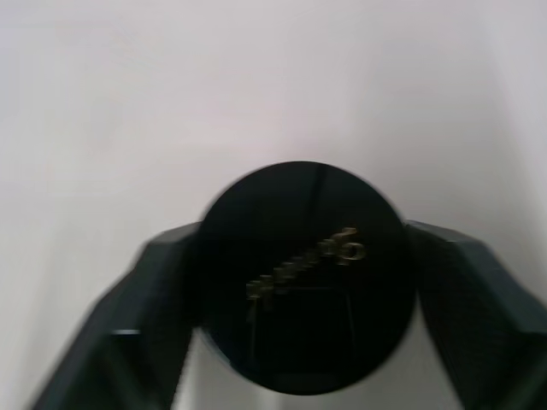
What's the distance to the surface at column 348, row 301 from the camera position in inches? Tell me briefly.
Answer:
2.9 inches.
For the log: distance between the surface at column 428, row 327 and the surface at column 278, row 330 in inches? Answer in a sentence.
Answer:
The distance is about 1.4 inches.
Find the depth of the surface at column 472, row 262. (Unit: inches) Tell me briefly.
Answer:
Depth: 2.5 inches.
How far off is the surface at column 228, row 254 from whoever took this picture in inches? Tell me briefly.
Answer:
Maybe 3.0 inches.
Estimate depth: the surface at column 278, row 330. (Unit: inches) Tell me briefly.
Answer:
Around 2.8 inches.
